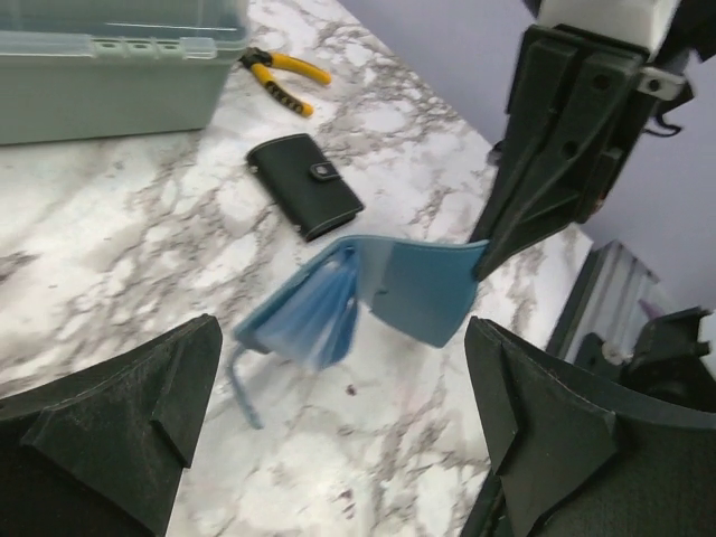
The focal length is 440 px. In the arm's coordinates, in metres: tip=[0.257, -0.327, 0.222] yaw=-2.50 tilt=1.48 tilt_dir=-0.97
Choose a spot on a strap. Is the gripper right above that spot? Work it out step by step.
Strap: at (244, 392)
Spot straight below the gripper: (232, 452)
Error right in the image ≈ 0.001 m
Error up in the image ≈ 0.043 m
Image right, in the arm's axes = (cos(yaw), sin(yaw)) = (cos(-2.50), sin(-2.50)) = (-0.801, -0.598)
Image up, in the arm's axes = (-sin(yaw), cos(yaw)) = (0.598, -0.801)
Move = error right × image right + error up × image up = 0.001 × (-0.801, -0.598) + 0.043 × (0.598, -0.801) = (0.025, -0.035) m
Goal = tip + move = (0.257, -0.327) + (0.025, -0.035) = (0.282, -0.362) m
Distance to move = √(0.025² + (-0.035)²) = 0.043 m
Lined up (within 0.02 m)? 0.043 ≥ 0.02, so no
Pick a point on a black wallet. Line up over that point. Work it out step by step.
Black wallet: at (303, 185)
Spot straight below the gripper: (232, 452)
Error right in the image ≈ 0.022 m
Error up in the image ≈ 0.238 m
Image right, in the arm's axes = (cos(yaw), sin(yaw)) = (cos(-2.50), sin(-2.50)) = (-0.801, -0.598)
Image up, in the arm's axes = (-sin(yaw), cos(yaw)) = (0.598, -0.801)
Move = error right × image right + error up × image up = 0.022 × (-0.801, -0.598) + 0.238 × (0.598, -0.801) = (0.125, -0.204) m
Goal = tip + move = (0.257, -0.327) + (0.125, -0.204) = (0.382, -0.531) m
Distance to move = √(0.125² + (-0.204)²) = 0.239 m
Lined up to begin with (within 0.02 m)? 0.239 ≥ 0.02, so no
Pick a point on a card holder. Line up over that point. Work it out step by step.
Card holder: at (420, 288)
Spot straight below the gripper: (232, 452)
Error right in the image ≈ 0.069 m
Error up in the image ≈ 0.068 m
Image right, in the arm's axes = (cos(yaw), sin(yaw)) = (cos(-2.50), sin(-2.50)) = (-0.801, -0.598)
Image up, in the arm's axes = (-sin(yaw), cos(yaw)) = (0.598, -0.801)
Move = error right × image right + error up × image up = 0.069 × (-0.801, -0.598) + 0.068 × (0.598, -0.801) = (-0.015, -0.096) m
Goal = tip + move = (0.257, -0.327) + (-0.015, -0.096) = (0.242, -0.423) m
Distance to move = √((-0.015)² + (-0.096)²) = 0.097 m
Lined up to begin with (within 0.02 m)? 0.097 ≥ 0.02, so no
